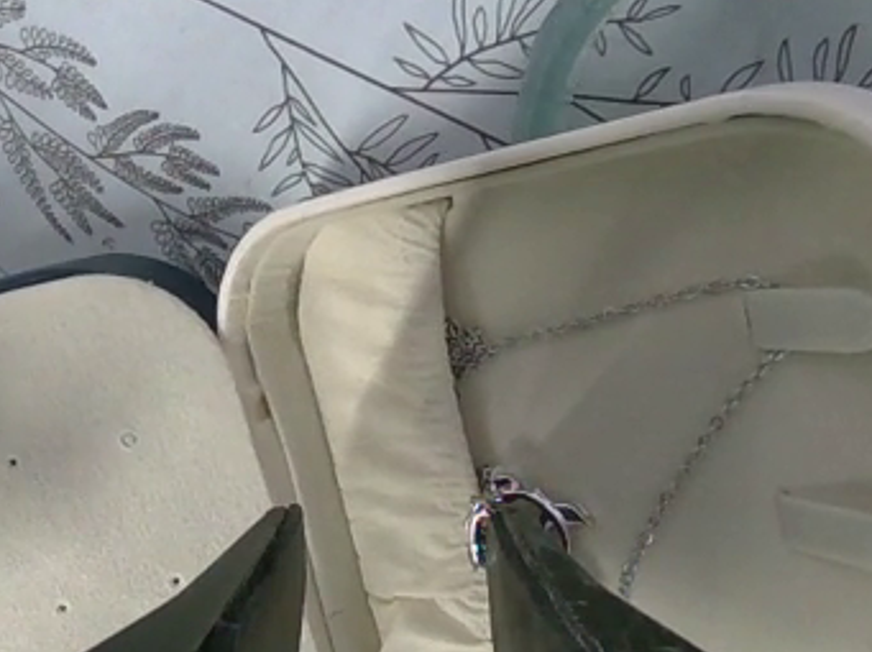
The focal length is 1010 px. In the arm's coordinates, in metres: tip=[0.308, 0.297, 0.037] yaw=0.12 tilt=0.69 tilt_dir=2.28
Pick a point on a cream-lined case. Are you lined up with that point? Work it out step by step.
Cream-lined case: pixel (714, 320)
Where the gripper would land, going straight down: (429, 499)
Gap right in the picture: about 0.041 m
Gap up in the picture: about 0.034 m
Picture right, in the arm's axes = (cos(yaw), sin(yaw)) = (cos(0.12), sin(0.12)) = (0.993, 0.120)
Picture up, in the arm's axes = (-sin(yaw), cos(yaw)) = (-0.120, 0.993)
Move = gap right * picture right + gap up * picture up = 0.041 * (0.993, 0.120) + 0.034 * (-0.120, 0.993) = (0.037, 0.039) m
Goal = tip + move = (0.308, 0.297) + (0.037, 0.039) = (0.345, 0.336) m
Distance to move = sqrt(0.037^2 + 0.039^2) = 0.054 m
Lined up (within 0.02 m)? 0.054 >= 0.02, so no
